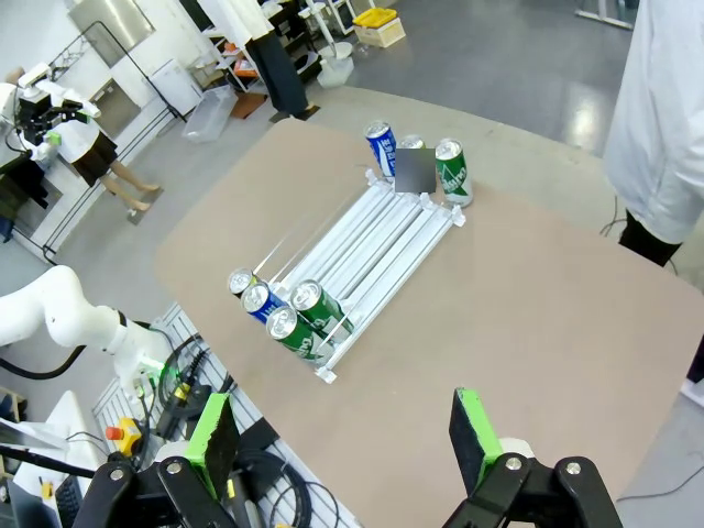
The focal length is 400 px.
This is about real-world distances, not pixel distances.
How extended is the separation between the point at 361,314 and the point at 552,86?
2094 millimetres

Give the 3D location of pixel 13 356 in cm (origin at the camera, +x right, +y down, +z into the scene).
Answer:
(-357.5, 86.4, 318.9)

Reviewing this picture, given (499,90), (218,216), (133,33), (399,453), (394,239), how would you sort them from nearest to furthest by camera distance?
(399,453) → (394,239) → (218,216) → (499,90) → (133,33)

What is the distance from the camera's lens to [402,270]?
735mm

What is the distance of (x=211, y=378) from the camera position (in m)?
0.851

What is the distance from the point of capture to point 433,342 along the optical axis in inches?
25.05

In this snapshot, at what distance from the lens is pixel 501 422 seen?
0.515 m

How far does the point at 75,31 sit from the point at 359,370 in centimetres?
422.6

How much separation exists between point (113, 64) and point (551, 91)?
3894 mm

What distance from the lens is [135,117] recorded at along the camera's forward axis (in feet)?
11.847

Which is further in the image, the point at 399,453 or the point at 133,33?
the point at 133,33

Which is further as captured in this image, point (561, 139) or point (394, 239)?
point (561, 139)

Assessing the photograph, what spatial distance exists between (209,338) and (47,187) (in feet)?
12.319

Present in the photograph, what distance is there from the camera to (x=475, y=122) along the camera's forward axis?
7.021ft

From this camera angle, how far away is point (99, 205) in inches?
151.72

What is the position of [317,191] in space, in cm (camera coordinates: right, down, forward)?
(-7.3, -21.5, 100.3)

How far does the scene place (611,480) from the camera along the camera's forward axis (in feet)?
1.279
